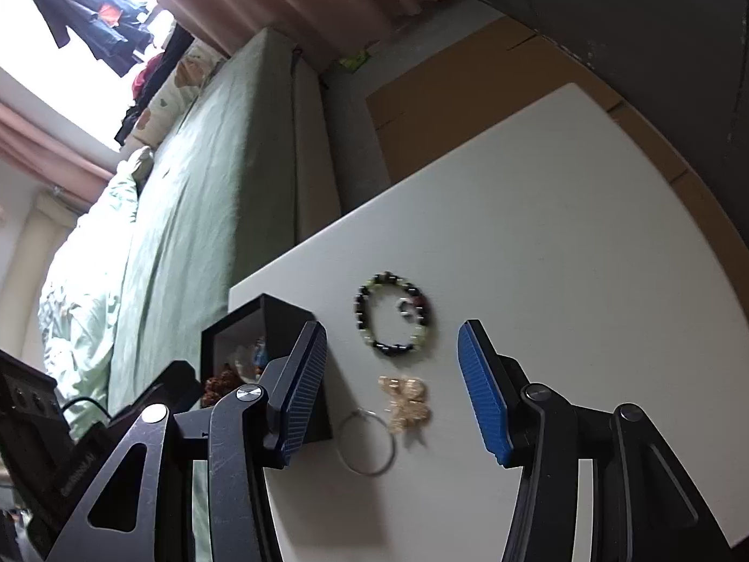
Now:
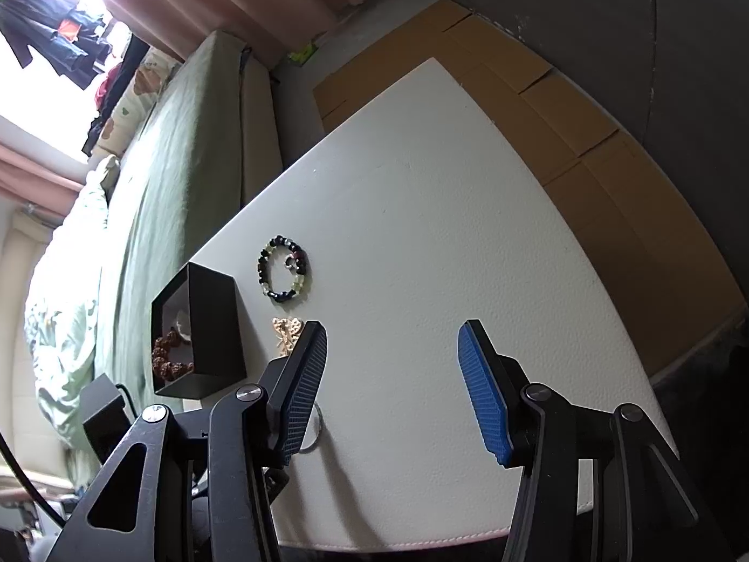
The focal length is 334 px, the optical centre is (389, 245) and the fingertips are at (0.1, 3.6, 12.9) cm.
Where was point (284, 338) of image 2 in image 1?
[398, 403]
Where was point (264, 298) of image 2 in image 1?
[365, 347]
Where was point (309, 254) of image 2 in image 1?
[434, 300]
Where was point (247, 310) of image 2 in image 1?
[336, 358]
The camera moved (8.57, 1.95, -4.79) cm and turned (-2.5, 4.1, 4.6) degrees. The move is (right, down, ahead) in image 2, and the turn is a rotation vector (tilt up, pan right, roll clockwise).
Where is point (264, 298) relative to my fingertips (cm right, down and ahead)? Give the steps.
Match in image 1: (365, 347)
Lens distortion: too large to triangulate
Estimated depth ≈ 29.3 cm
Right of the camera ≈ -11.7 cm
Down from the camera ≈ 4.9 cm
From the fingertips = (right, down, depth) - fingertips = (-11.7, 4.9, 29.3) - (0.1, 3.6, 12.9) = (-11.8, 1.3, 16.4) cm
Between the fingers? no
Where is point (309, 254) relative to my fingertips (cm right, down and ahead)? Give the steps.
Match in image 1: (434, 300)
Lens distortion: small
Corrected for the turn = (434, 300) rotated by (2.5, -4.1, -4.6) degrees = (413, 282)
Disparity in x = 413 - 309 = 104 px
Pixels from centre = 413 - 389 = 24 px
Depth = (focal length * move right - pixels from centre * move ahead) / disparity = (334 * 8.57 - 24 * (-4.79)) / 104 = (2862.38 - (-114.96)) / 104 = 2977.34 / 104 = 28.6 cm
Right of the camera = (x - centre x) * depth / focal length = (309 - 389) * 28.6 / 334 = -6.9 cm
Down from the camera = (y - centre y) * depth / focal length = (254 - 245) * 28.6 / 334 = 0.8 cm
From the fingertips = (right, down, depth) - fingertips = (-6.9, 0.8, 28.6) - (0.1, 3.6, 12.9) = (-7.0, -2.8, 15.7) cm
Between the fingers? no
